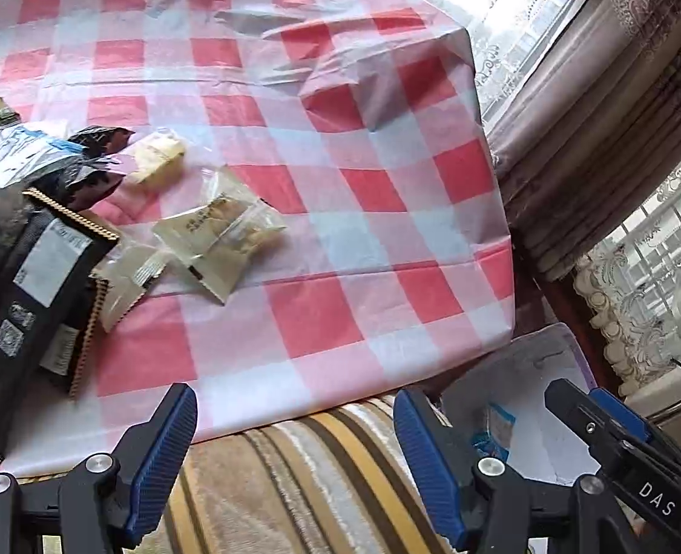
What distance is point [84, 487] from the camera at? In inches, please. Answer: Around 2.1 in
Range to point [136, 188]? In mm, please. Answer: Around 222 mm
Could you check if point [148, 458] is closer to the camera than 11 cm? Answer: Yes
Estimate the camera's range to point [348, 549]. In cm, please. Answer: Around 11.9 cm
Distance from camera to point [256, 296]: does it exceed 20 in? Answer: No
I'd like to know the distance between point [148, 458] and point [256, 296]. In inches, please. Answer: Around 6.5 in
